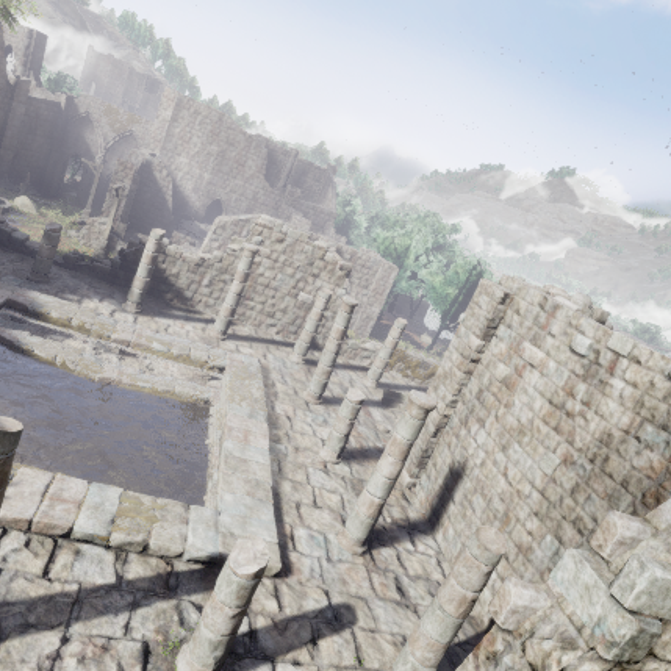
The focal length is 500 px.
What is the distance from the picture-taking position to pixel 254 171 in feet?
166

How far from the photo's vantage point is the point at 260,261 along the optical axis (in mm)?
22057

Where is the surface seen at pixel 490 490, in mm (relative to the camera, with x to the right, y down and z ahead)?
(3702, 3684, 12253)

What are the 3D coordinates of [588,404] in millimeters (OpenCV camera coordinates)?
(5172, 1383, 10450)

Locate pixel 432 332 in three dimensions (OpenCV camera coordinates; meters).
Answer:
(11.98, -0.52, 62.44)

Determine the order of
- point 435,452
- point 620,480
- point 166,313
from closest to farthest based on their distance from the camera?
point 620,480 → point 435,452 → point 166,313

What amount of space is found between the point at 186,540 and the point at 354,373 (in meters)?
14.5

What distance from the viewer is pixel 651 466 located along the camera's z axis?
8861mm

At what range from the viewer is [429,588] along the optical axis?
11.6 metres

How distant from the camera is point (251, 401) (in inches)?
603

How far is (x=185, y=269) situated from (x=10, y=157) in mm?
31261

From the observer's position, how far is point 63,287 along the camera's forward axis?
1857 cm

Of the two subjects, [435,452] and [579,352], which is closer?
[579,352]

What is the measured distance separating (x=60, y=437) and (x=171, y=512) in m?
3.58

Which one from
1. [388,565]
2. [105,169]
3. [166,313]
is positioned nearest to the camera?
[388,565]

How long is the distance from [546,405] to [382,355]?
35.7 feet

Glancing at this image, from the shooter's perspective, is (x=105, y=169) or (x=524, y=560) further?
(x=105, y=169)

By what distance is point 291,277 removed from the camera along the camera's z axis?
2259 centimetres

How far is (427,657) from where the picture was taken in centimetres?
811

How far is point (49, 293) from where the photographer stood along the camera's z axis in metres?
17.5

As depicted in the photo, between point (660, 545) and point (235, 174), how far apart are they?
51.3 m

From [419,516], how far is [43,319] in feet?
42.3

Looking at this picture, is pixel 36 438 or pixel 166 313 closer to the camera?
pixel 36 438
